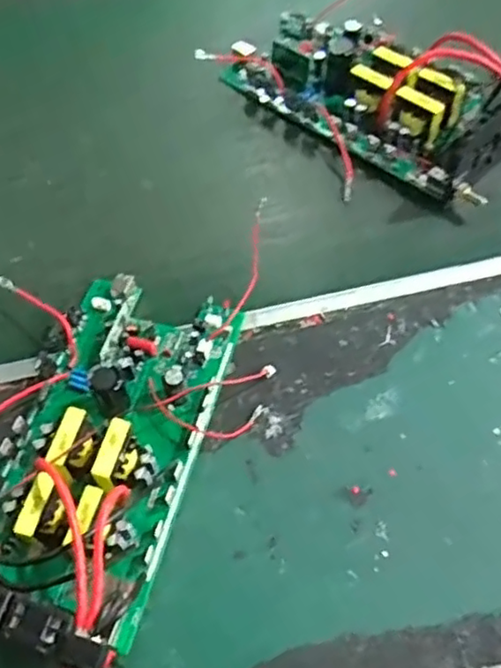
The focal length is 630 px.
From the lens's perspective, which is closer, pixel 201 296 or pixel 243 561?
pixel 243 561

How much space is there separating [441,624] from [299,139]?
42.6 centimetres

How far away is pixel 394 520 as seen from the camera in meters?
0.423

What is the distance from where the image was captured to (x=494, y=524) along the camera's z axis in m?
0.420

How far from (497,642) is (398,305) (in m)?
0.246

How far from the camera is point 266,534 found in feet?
1.375

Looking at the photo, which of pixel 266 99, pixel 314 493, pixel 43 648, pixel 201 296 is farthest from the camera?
pixel 201 296

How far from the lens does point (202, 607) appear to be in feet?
1.305

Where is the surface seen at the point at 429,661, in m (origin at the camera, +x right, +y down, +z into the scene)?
(0.110, 0.202, 0.380)

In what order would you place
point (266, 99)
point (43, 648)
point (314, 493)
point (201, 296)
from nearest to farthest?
point (43, 648) < point (314, 493) < point (266, 99) < point (201, 296)

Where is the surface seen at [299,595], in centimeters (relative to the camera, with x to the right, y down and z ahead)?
(3.2, 16.9, 40.0)

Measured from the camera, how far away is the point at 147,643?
383 mm

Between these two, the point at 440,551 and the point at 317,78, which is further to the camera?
the point at 317,78

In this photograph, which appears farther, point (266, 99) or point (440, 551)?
point (266, 99)

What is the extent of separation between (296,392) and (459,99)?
0.302 metres

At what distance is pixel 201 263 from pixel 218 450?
38.9 centimetres

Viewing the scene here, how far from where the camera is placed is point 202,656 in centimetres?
38.2

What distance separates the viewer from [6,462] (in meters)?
0.435

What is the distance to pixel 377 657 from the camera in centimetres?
38.0

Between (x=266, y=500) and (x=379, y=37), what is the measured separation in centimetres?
46.4

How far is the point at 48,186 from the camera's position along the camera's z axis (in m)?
0.811

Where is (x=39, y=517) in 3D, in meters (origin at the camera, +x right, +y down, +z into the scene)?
(-0.131, 0.114, 0.379)

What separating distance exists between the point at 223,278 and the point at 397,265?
237 mm
